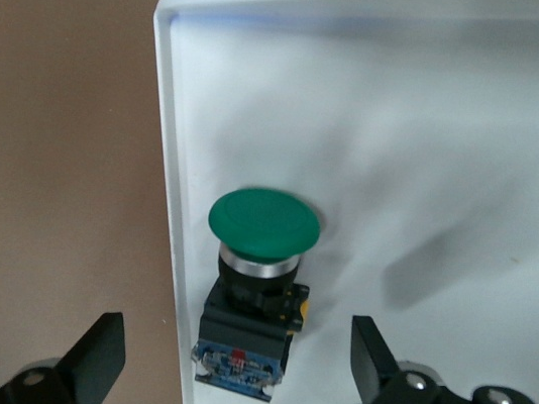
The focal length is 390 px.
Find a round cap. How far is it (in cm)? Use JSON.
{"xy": [265, 224], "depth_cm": 19.3}
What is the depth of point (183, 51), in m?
0.20
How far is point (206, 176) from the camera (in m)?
0.23
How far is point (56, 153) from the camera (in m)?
0.26
